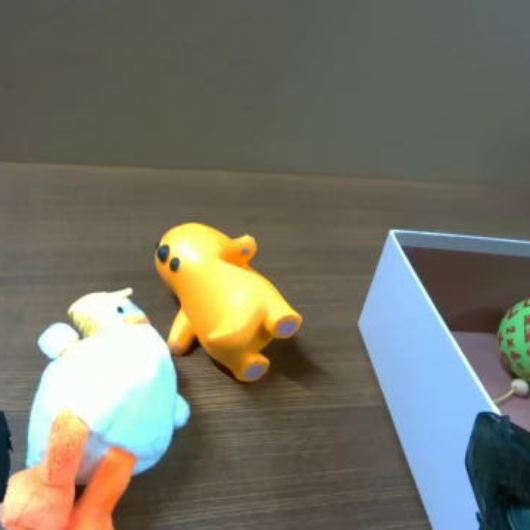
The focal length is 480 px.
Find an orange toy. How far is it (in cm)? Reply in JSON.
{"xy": [234, 314], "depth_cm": 30.6}
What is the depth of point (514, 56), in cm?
59.4
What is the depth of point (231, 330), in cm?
30.3
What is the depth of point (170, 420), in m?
0.25
